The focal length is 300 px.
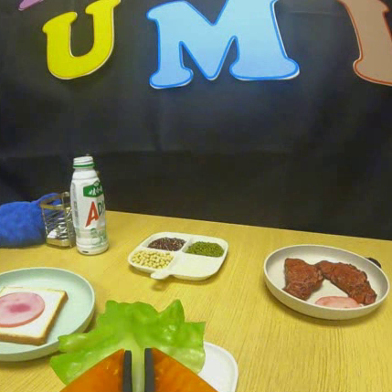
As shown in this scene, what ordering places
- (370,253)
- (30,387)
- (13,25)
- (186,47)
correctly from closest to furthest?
(30,387) → (370,253) → (186,47) → (13,25)

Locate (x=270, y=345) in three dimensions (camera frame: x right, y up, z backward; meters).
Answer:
(0.093, -0.189, -0.294)

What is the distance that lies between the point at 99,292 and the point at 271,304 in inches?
10.11

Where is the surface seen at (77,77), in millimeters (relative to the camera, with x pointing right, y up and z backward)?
(-327, 416, -773)

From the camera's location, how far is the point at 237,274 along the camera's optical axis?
473mm

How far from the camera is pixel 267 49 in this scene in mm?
571

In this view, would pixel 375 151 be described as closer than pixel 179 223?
Yes

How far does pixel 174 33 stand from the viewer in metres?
0.636

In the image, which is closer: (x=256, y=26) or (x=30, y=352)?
(x=30, y=352)

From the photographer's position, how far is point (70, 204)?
59.1 centimetres

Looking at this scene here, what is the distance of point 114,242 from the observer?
2.026 feet

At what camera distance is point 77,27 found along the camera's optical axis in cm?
73.3

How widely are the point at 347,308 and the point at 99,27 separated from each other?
0.939m

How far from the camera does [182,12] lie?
2.010ft

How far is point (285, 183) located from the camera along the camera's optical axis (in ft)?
2.136

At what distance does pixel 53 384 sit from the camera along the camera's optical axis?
217 mm

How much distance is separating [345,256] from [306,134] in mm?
295

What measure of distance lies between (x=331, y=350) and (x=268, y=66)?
599mm

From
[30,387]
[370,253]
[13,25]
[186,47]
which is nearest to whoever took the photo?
[30,387]

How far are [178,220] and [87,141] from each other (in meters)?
0.367

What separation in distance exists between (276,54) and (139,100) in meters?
0.361

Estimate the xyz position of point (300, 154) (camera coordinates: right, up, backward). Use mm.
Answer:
(228, 109, -621)

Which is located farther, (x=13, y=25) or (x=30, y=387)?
(x=13, y=25)
